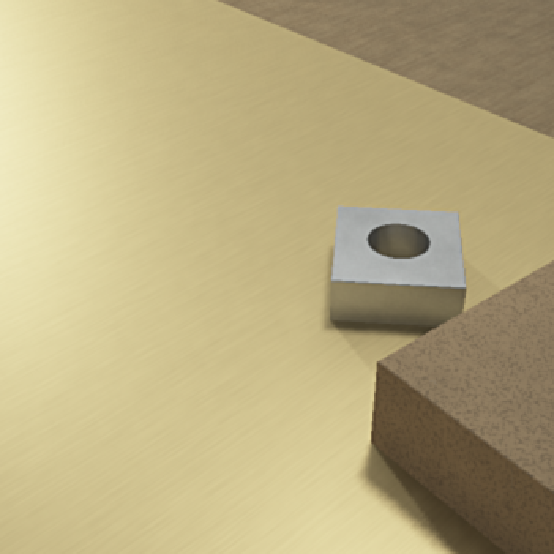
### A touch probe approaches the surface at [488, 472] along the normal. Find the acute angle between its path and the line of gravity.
90 deg

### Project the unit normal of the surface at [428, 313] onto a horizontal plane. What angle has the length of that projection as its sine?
90 deg

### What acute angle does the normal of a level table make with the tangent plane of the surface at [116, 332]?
90 deg

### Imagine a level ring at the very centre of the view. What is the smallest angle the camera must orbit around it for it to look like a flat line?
36 deg

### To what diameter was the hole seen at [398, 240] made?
3.4 centimeters

